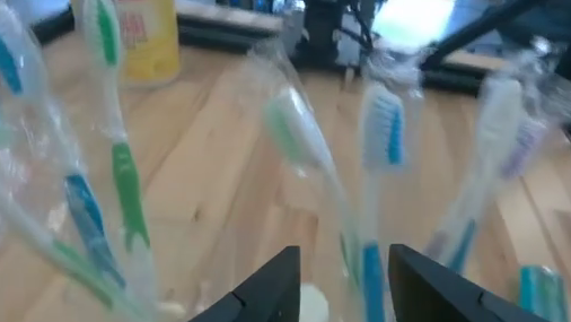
For this image, determine the depth of the toothbrush at pixel <8, 42>. I need it in centimeters.
12.2 centimetres
Which way must you shift to be aligned with the toothbrush at pixel <8, 42>: left or right?
Left
Give the vertical distance between the gripper's pointing direction and the toothbrush at pixel <8, 42> in the hand-mounted camera view. I need it in centimeters.
Up 6.1 centimetres
